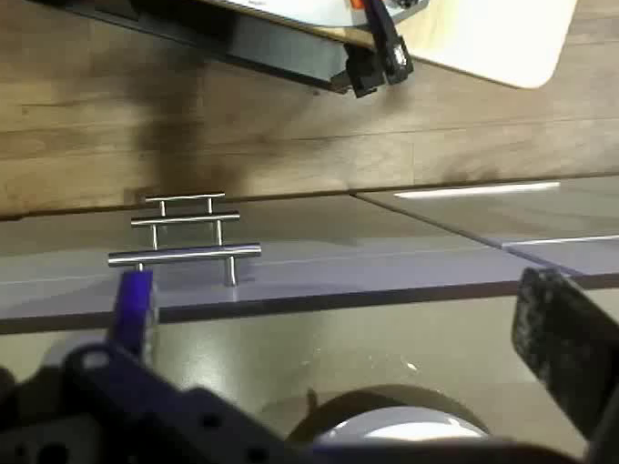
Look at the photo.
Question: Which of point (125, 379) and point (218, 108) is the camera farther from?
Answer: Looks like point (218, 108).

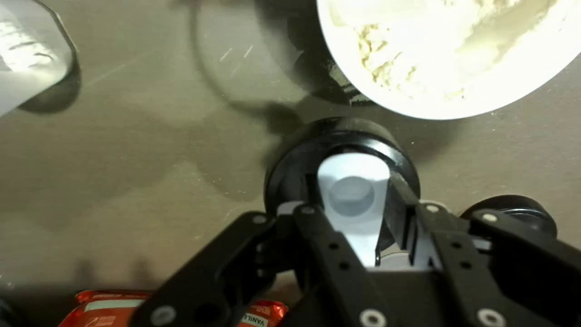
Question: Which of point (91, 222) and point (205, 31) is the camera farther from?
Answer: Looks like point (91, 222).

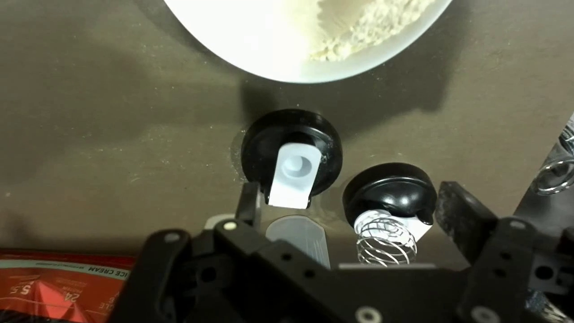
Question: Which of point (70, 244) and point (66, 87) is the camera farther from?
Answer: Looks like point (70, 244).

